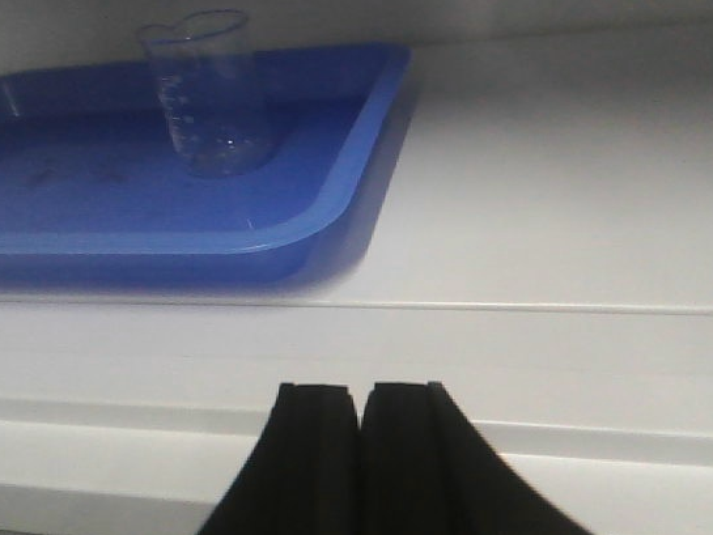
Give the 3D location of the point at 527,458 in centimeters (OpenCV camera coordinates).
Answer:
(4.5, 5.0, 17.0)

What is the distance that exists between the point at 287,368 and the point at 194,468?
43mm

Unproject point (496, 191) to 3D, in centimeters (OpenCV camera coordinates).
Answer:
(6.5, -3.5, 30.0)

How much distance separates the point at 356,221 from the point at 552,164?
0.343 feet

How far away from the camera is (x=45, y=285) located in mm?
273

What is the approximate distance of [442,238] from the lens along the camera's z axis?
27.0 cm

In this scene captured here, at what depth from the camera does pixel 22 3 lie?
0.592 m

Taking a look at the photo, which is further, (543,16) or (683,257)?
(543,16)

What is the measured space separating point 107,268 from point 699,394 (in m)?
0.206

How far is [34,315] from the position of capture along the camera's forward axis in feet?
0.843

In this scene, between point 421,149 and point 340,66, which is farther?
point 340,66

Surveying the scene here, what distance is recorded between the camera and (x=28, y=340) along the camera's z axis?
0.798 feet

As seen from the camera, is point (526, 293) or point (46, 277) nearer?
point (526, 293)

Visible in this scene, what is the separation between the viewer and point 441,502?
8.1 cm

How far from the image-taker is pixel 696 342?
197 millimetres

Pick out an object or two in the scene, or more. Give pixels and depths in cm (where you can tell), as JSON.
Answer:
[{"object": "beaker", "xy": [206, 97]}, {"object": "tray", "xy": [336, 162], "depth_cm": 26.8}]

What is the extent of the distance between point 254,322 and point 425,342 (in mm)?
64

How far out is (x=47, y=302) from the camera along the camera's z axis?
264 mm
